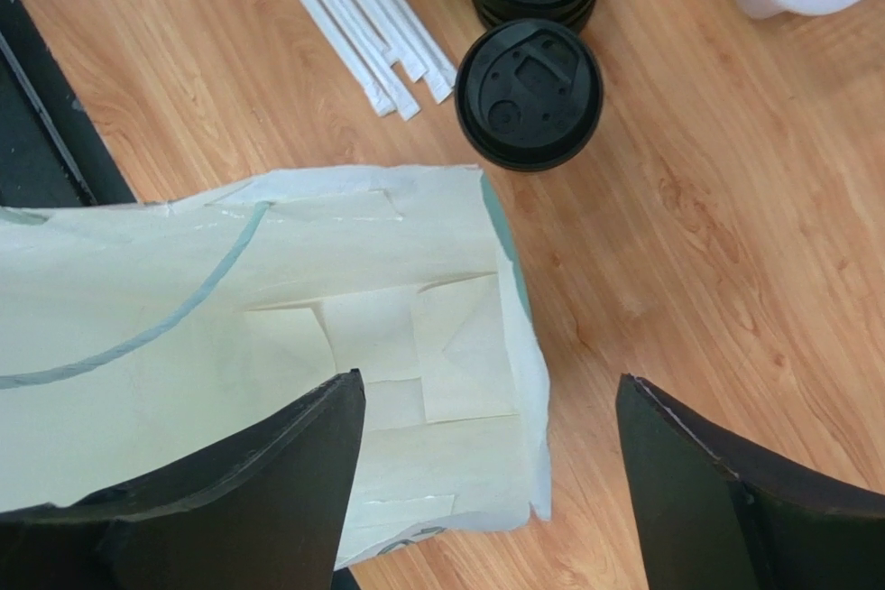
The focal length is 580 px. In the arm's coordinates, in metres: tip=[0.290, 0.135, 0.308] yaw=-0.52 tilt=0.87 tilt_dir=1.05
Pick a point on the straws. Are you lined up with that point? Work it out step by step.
Straws: pixel (382, 54)
Spot straight below the gripper: (495, 339)
Offset right in the image ≈ -0.083 m
Offset up in the image ≈ 0.217 m
Image right, in the arm's axes = (cos(yaw), sin(yaw)) = (cos(-0.52), sin(-0.52)) = (0.868, -0.497)
Image up, in the arm's axes = (-sin(yaw), cos(yaw)) = (0.497, 0.868)
Move = offset right · image right + offset up · image up = -0.083 · (0.868, -0.497) + 0.217 · (0.497, 0.868) = (0.036, 0.230) m
New position = tip + move = (0.290, 0.135) + (0.036, 0.230) = (0.326, 0.365) m
Distance to move = √(0.036² + 0.230²) = 0.233 m
Lined up (within 0.02 m)? 0.233 ≥ 0.02, so no
